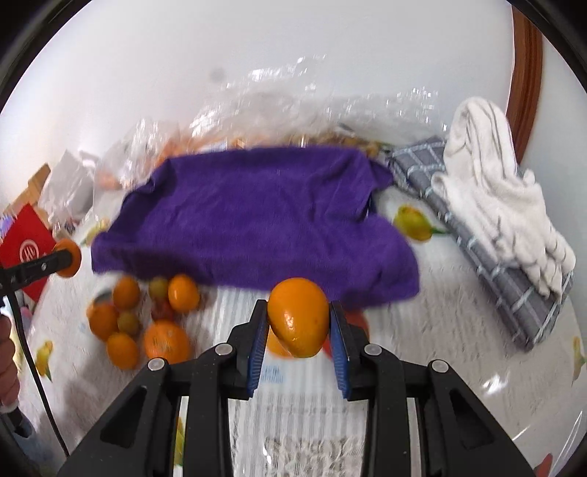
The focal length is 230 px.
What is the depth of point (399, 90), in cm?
31.0
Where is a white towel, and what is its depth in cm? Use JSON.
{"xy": [484, 173], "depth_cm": 18.6}
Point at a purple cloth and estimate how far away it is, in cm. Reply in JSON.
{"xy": [257, 217], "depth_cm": 25.6}
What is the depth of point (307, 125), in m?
0.309
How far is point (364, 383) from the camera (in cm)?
6.5
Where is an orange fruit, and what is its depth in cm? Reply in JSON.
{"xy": [298, 313], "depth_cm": 10.0}
